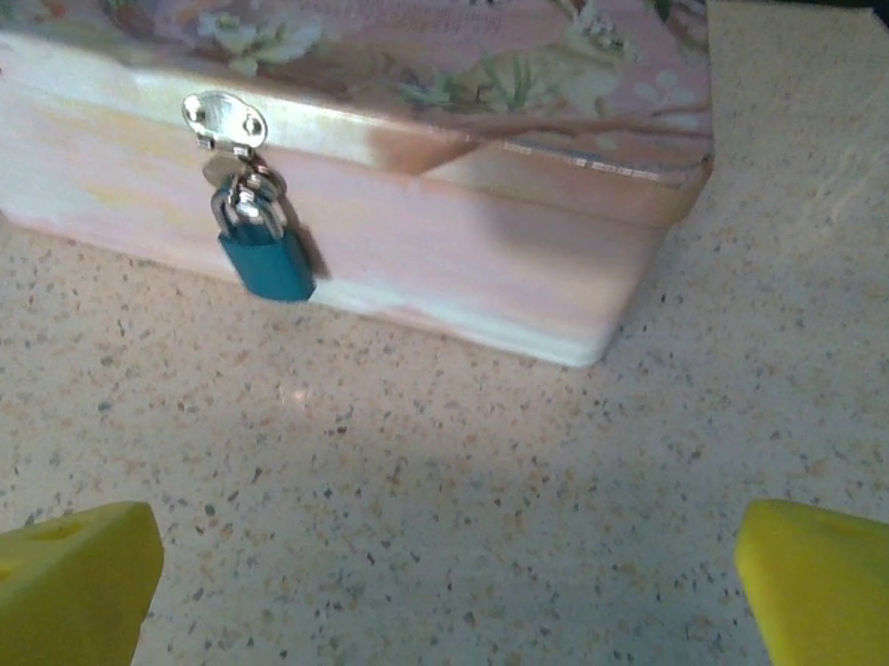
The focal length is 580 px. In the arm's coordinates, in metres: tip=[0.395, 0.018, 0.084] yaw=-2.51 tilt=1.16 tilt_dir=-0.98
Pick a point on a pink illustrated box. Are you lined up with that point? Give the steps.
Pink illustrated box: at (451, 250)
Going straight down, the gripper lands at: (423, 632)
Error right in the picture ~ 0.005 m
Error up in the picture ~ 0.091 m
Picture right, in the arm's axes = (cos(yaw), sin(yaw)) = (cos(-2.51), sin(-2.51)) = (-0.807, -0.590)
Picture up, in the arm's axes = (-sin(yaw), cos(yaw)) = (0.590, -0.807)
Move = error right * picture right + error up * picture up = 0.005 * (-0.807, -0.590) + 0.091 * (0.590, -0.807) = (0.050, -0.076) m
Goal = tip + move = (0.395, 0.018) + (0.050, -0.076) = (0.445, -0.058) m
Distance to move = sqrt(0.050**2 + (-0.076)**2) = 0.091 m
Lined up (within 0.02 m)? 0.091 >= 0.02, so no
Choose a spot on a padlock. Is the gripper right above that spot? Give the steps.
Padlock: at (268, 257)
Going straight down, the gripper lands at: (423, 632)
Error right in the picture ~ -0.051 m
Error up in the picture ~ 0.095 m
Picture right, in the arm's axes = (cos(yaw), sin(yaw)) = (cos(-2.51), sin(-2.51)) = (-0.807, -0.590)
Picture up, in the arm's axes = (-sin(yaw), cos(yaw)) = (0.590, -0.807)
Move = error right * picture right + error up * picture up = -0.051 * (-0.807, -0.590) + 0.095 * (0.590, -0.807) = (0.097, -0.047) m
Goal = tip + move = (0.395, 0.018) + (0.097, -0.047) = (0.492, -0.029) m
Distance to move = sqrt(0.097**2 + (-0.047)**2) = 0.108 m
Lined up (within 0.02 m)? 0.108 >= 0.02, so no
